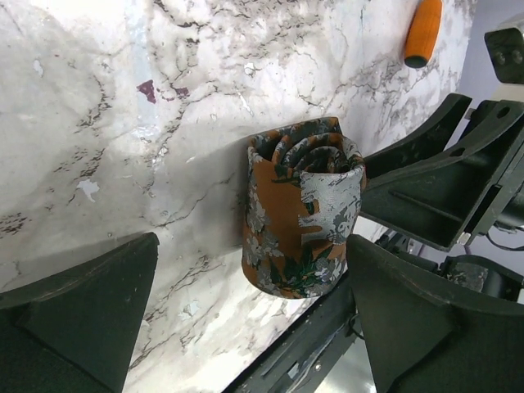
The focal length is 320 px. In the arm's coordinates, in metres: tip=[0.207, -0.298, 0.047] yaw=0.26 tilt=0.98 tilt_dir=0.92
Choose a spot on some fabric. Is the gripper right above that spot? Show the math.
Fabric: at (306, 184)
Going straight down, the gripper lands at: (198, 220)
Error right in the picture ≈ 0.017 m
Error up in the picture ≈ 0.026 m
Picture right, in the arm's axes = (cos(yaw), sin(yaw)) = (cos(0.26), sin(0.26)) = (0.966, 0.257)
Picture up, in the arm's axes = (-sin(yaw), cos(yaw)) = (-0.257, 0.966)
Move = error right × picture right + error up × picture up = 0.017 × (0.966, 0.257) + 0.026 × (-0.257, 0.966) = (0.010, 0.029) m
Goal = tip + move = (0.207, -0.298) + (0.010, 0.029) = (0.217, -0.269) m
Distance to move = √(0.010² + 0.029²) = 0.031 m
Lined up (within 0.02 m)? 0.031 ≥ 0.02, so no
